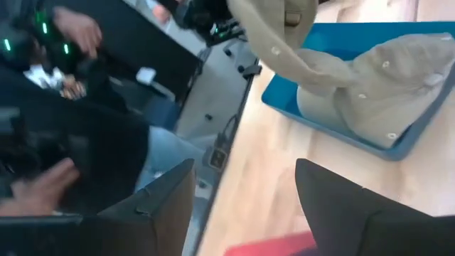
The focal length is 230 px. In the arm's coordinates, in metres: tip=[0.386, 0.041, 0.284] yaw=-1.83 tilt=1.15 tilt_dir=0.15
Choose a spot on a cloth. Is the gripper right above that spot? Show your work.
Cloth: at (379, 89)
Going straight down, the gripper lands at: (388, 250)
Offset right in the picture ≈ 0.071 m (measured in the arm's xy plane; from this camera angle, the point appears left of the landing spot)
Offset up in the picture ≈ 0.166 m
Picture right, in the arm's axes = (cos(yaw), sin(yaw)) = (cos(-1.83), sin(-1.83)) = (-0.256, -0.967)
Picture up, in the arm's axes = (-sin(yaw), cos(yaw)) = (0.967, -0.256)
Move = offset right × picture right + offset up × picture up = 0.071 × (-0.256, -0.967) + 0.166 × (0.967, -0.256) = (0.142, -0.111) m
Target = tip + move = (0.386, 0.041) + (0.142, -0.111) = (0.528, -0.070) m
Length of the move = √(0.142² + (-0.111)²) = 0.180 m
Lined up (within 0.02 m)? 0.180 ≥ 0.02, so no
